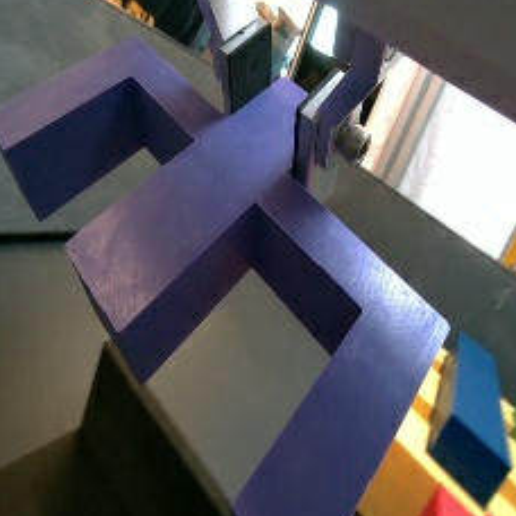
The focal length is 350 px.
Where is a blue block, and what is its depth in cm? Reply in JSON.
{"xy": [469, 435], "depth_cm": 21.5}
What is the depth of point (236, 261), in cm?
16.8
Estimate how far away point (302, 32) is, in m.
2.47
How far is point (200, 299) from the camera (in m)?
0.16
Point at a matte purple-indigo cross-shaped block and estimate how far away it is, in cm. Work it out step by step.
Position in the image: (164, 256)
Edges: (120, 350), (333, 218)
Size in pixels = √((333 - 120)² + (350 - 218)²) = 251 px
Physical size ≈ 9.7 cm
Distance = focal length × physical size / size in pixels = 350 × 9.7 / 251 = 13.5 cm
